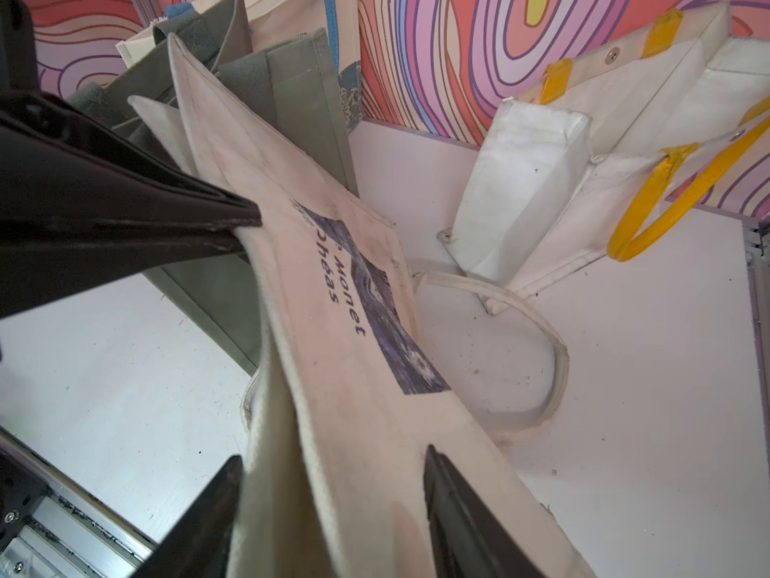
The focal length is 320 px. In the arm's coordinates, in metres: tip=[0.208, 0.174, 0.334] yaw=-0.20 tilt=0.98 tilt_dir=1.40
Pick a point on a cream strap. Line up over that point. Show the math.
Cream strap: at (429, 278)
Going straight down, the gripper lands at: (343, 473)
Offset right in the picture ~ 0.113 m
Offset up in the picture ~ 0.251 m
Picture right, in the arm's axes = (cos(yaw), sin(yaw)) = (cos(-0.20), sin(-0.20)) = (0.980, -0.199)
Picture up, in the arm's axes = (-sin(yaw), cos(yaw)) = (0.199, 0.980)
Move = offset right * picture right + offset up * picture up = 0.113 * (0.980, -0.199) + 0.251 * (0.199, 0.980) = (0.161, 0.223) m
Target = tip + move = (0.208, 0.174) + (0.161, 0.223) = (0.369, 0.397) m
Distance to move = sqrt(0.161**2 + 0.223**2) = 0.275 m
Lined up to begin with (within 0.02 m)? 0.275 >= 0.02, so no
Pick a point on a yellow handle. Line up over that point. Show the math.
Yellow handle: at (624, 245)
Going straight down, the gripper lands at: (343, 473)
Offset right in the picture ~ 0.320 m
Offset up in the picture ~ 0.229 m
Picture right, in the arm's axes = (cos(yaw), sin(yaw)) = (cos(-0.20), sin(-0.20)) = (0.980, -0.199)
Picture up, in the arm's axes = (-sin(yaw), cos(yaw)) = (0.199, 0.980)
Move = offset right * picture right + offset up * picture up = 0.320 * (0.980, -0.199) + 0.229 * (0.199, 0.980) = (0.359, 0.161) m
Target = tip + move = (0.208, 0.174) + (0.359, 0.161) = (0.567, 0.335) m
Distance to move = sqrt(0.359**2 + 0.161**2) = 0.393 m
Lined up to begin with (within 0.02 m)? 0.393 >= 0.02, so no
